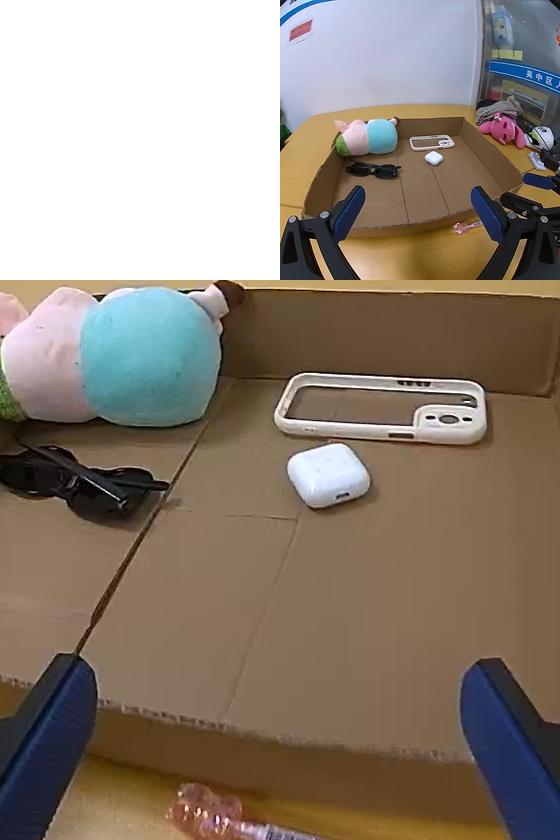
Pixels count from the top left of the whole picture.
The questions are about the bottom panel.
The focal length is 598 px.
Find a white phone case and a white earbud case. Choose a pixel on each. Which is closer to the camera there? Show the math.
White phone case: pixel (453, 424), depth ≈ 39.5 cm
White earbud case: pixel (327, 477), depth ≈ 34.6 cm
Depths: 34.6 < 39.5
Closer to the camera: white earbud case
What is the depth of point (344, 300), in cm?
42.7
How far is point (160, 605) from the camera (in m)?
0.31
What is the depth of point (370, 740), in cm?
23.6
